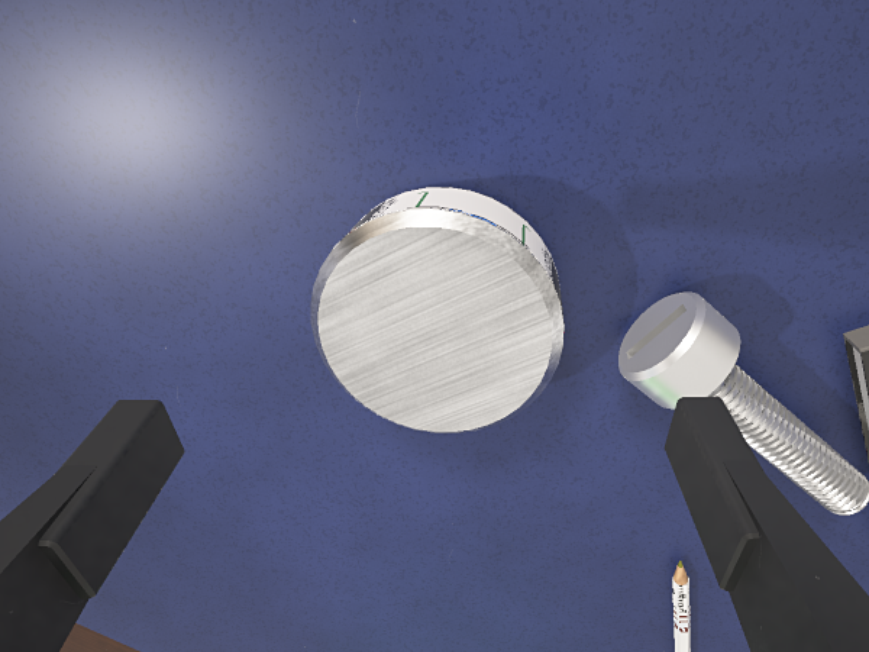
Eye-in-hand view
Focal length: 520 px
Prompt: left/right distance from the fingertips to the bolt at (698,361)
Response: Approximately 3.1 in right.

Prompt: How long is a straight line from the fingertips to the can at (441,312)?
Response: Close to 2.9 in.

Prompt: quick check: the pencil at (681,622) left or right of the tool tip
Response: Right for the pencil at (681,622).

